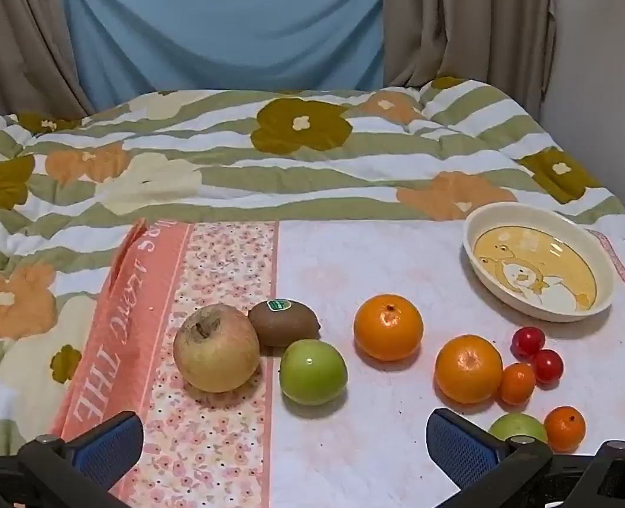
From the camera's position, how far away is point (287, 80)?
158.8cm

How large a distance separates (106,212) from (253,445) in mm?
761

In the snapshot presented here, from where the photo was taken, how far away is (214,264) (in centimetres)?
49.2

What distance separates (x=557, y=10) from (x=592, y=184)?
79.8cm

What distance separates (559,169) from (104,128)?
51.87 inches

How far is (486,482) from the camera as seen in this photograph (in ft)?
0.242

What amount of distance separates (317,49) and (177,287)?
4.421 feet

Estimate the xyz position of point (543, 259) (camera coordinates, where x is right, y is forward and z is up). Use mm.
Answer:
(284, 490, 1)

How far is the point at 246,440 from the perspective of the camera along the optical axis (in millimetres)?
324

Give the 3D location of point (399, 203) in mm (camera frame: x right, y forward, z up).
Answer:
(178, 895, 105)

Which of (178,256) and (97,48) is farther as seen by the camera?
(97,48)

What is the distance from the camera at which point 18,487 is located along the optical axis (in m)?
0.074

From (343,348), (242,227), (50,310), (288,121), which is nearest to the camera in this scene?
(343,348)

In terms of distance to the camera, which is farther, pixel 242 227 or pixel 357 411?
pixel 242 227

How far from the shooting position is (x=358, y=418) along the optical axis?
34.0 centimetres

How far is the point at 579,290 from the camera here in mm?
447

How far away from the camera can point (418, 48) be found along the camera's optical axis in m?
1.330
